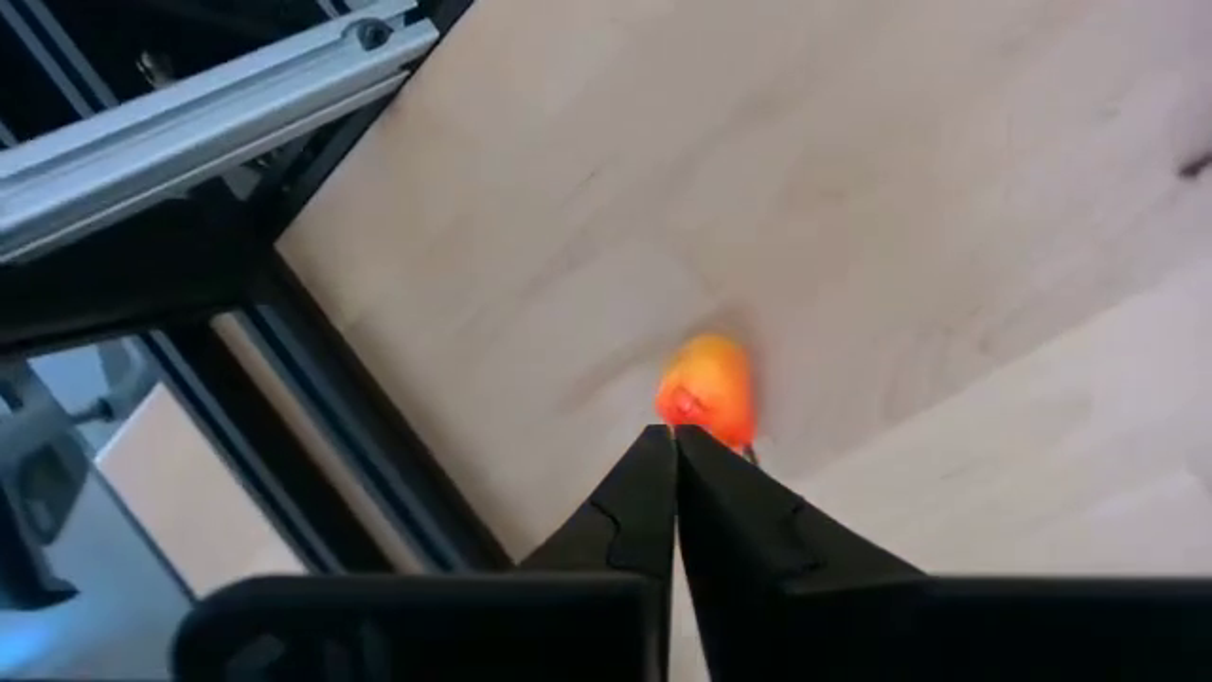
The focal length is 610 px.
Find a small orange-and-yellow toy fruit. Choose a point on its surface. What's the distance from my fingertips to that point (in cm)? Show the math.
Where the fingertips would meet: pixel (667, 449), depth ≈ 10.9 cm
Small orange-and-yellow toy fruit: pixel (705, 394), depth ≈ 17.9 cm
Ahead = object depth - fingertip depth = 17.9 - 10.9 = 7.0 cm
Right of the fingertips ≈ 1.8 cm
Down from the fingertips ≈ -0.4 cm
Total distance = √(ahead² + right² + down²) = √(7.0² + 1.8² + (-0.4)²) = 7.2 cm
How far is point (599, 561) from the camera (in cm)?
6.0
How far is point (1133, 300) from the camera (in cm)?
15.9
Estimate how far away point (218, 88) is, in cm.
18.6
